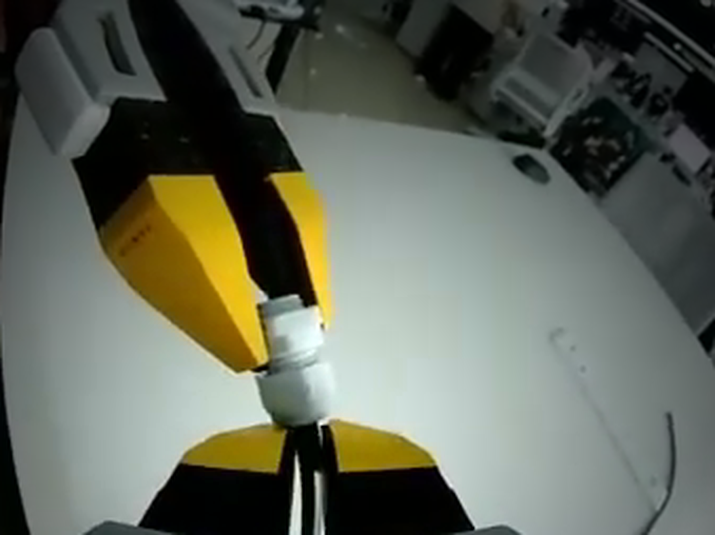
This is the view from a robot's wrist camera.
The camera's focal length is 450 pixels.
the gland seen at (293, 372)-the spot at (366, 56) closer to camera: gland seen at (293, 372)
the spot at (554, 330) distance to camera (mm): 561
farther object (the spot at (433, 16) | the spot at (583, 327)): spot at (433, 16)
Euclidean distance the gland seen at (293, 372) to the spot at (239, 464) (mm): 27
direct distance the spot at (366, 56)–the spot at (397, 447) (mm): 3722
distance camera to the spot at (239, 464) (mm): 84
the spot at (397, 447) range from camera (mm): 95
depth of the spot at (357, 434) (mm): 102
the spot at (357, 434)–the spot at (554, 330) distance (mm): 533
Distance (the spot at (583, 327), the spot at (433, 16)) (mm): 3728
